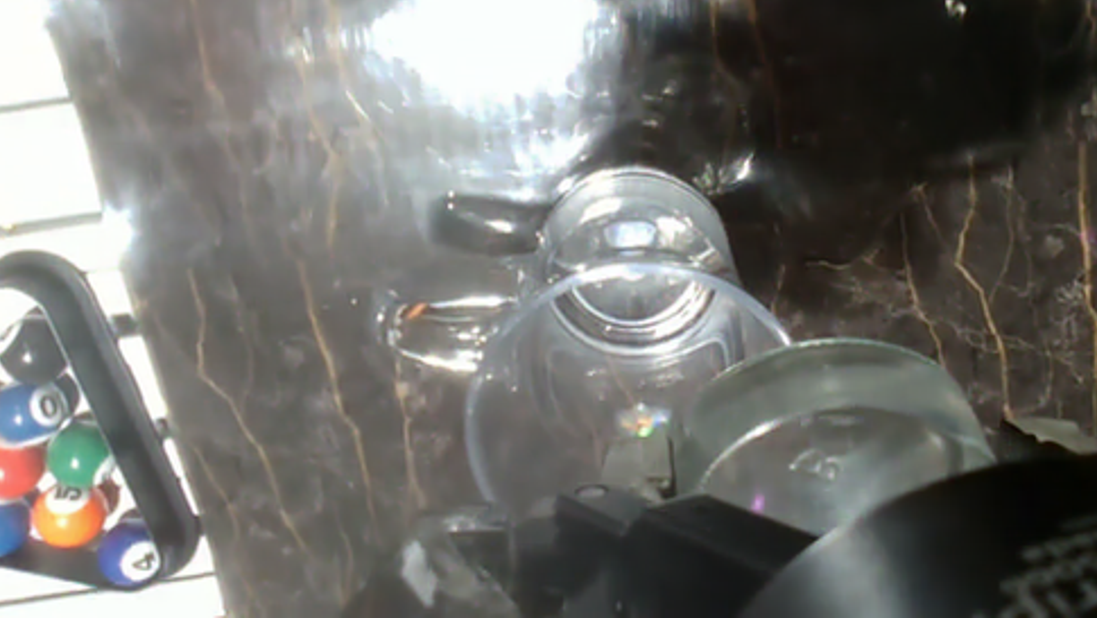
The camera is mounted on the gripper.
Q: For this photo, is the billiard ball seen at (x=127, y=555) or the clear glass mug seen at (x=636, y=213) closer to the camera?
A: clear glass mug
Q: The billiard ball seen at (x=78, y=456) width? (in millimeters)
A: 23
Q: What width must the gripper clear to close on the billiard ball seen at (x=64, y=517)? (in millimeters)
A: 27
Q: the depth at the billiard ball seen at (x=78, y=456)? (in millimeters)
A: 391
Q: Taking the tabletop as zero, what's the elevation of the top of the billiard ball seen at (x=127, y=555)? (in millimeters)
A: 16
